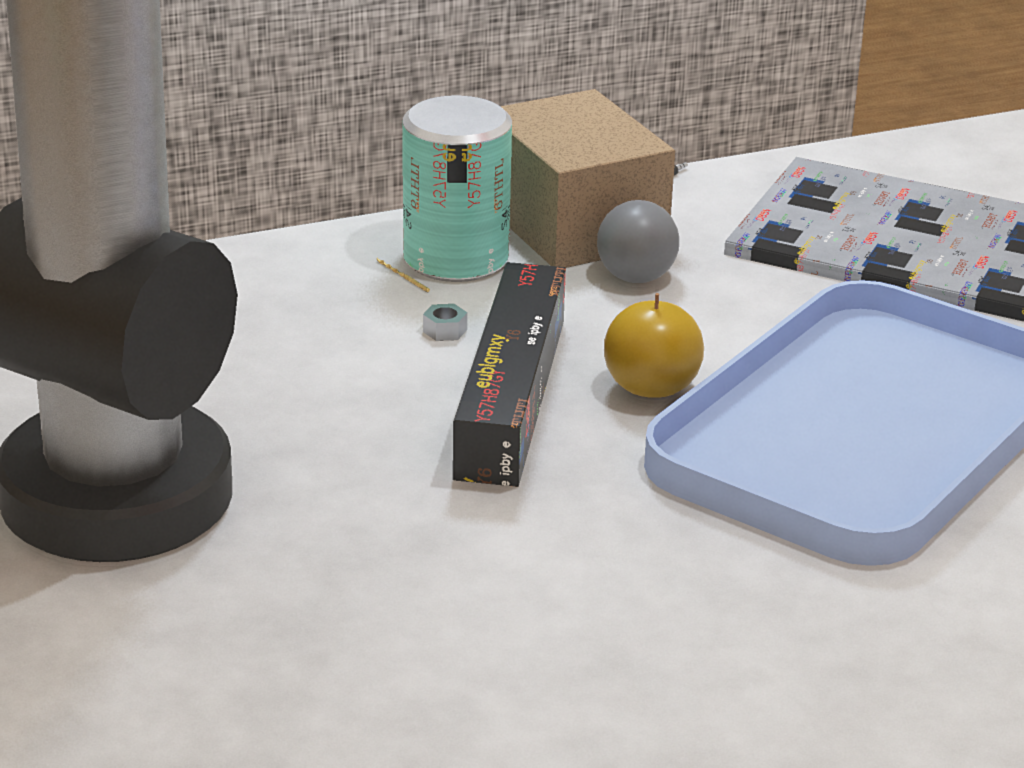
Is the can at (x=456, y=188) nearer than 0.7 m to the camera or not? Return a boolean.
=> false
Which one is deeper in the image, point (x=620, y=234) or point (x=591, y=62)? Tell me briefly.
=> Point (x=591, y=62).
Which lies at the greater depth: the ball at (x=638, y=241) or point (x=490, y=66)? Tell me briefly.
=> That would be point (x=490, y=66).
